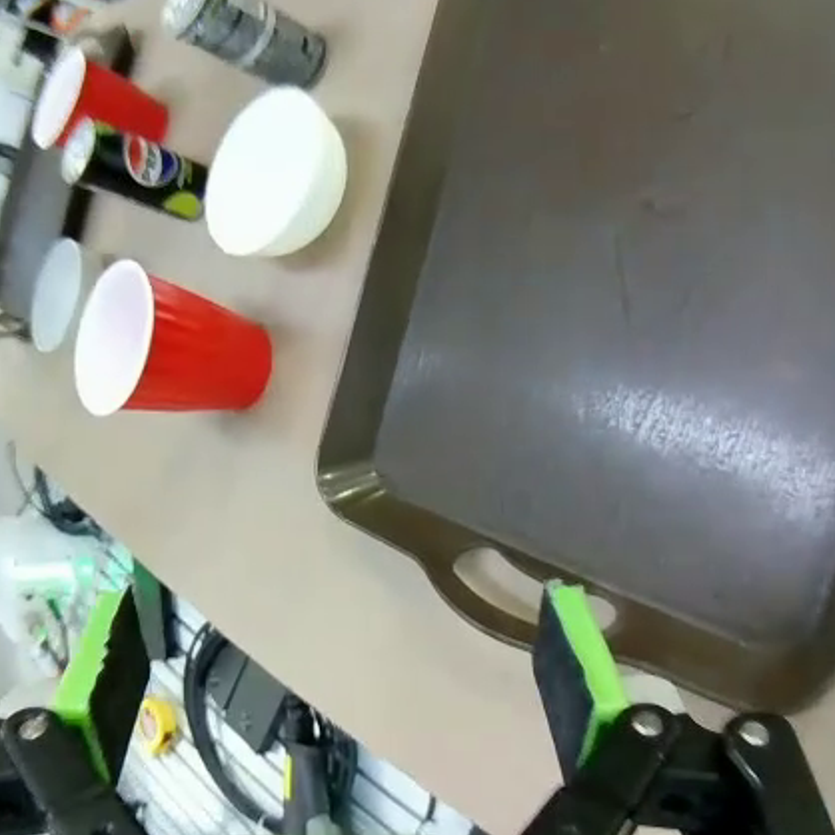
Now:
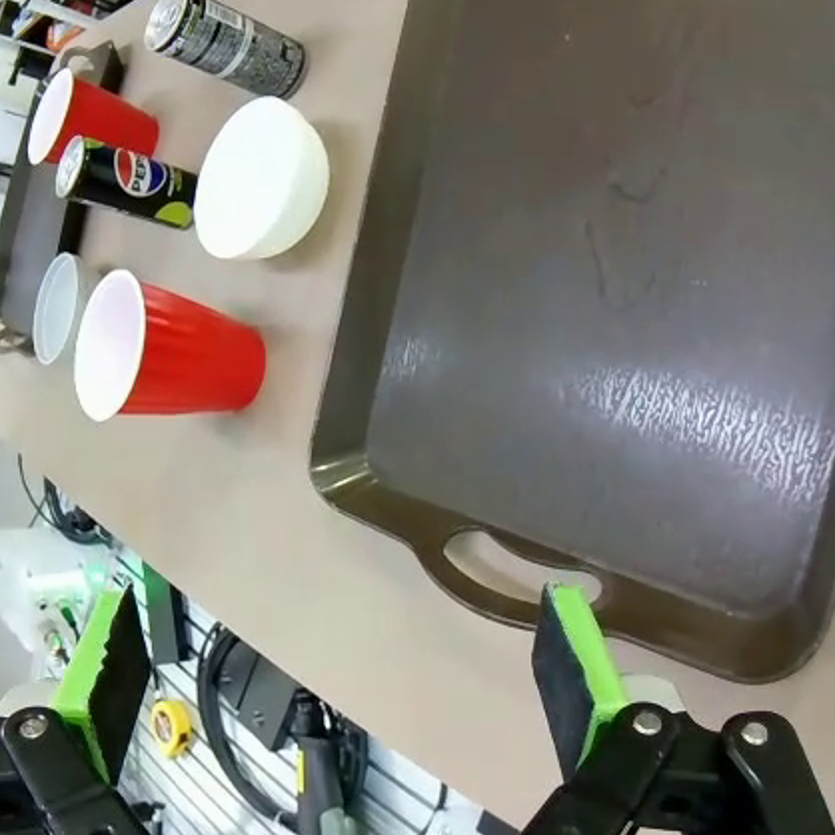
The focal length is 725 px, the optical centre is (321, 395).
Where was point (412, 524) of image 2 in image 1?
[421, 538]
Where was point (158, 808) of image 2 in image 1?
[141, 805]
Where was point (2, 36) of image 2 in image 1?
[9, 15]
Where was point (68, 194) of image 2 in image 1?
[77, 180]
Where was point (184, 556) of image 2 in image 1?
[180, 555]
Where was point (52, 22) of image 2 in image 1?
[58, 4]
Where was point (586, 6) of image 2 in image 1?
[622, 17]
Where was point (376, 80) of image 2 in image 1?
[399, 79]
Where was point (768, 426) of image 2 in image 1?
[788, 458]
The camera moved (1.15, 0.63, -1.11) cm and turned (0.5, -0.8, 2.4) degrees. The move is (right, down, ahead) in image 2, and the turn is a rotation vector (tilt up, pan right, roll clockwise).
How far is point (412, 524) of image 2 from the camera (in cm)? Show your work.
Same point in image 1: (421, 538)
Lens distortion: small
Corrected for the turn = (421, 538) rotated by (-0.5, 0.8, -2.4) degrees = (438, 540)
Disparity in x = 438 - 412 = 26 px
Pixels from centre = 438 - 321 = 117 px
Depth = (focal length × move right - pixels from centre × move ahead) / disparity = (725 × 1.15 - 117 × (-1.11)) / 26 = (833.75 - (-129.87)) / 26 = 963.62 / 26 = 37.1 cm
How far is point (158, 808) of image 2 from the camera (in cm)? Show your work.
Same point in image 1: (141, 805)
Lens distortion: too large to triangulate
Depth ≈ 79.9 cm
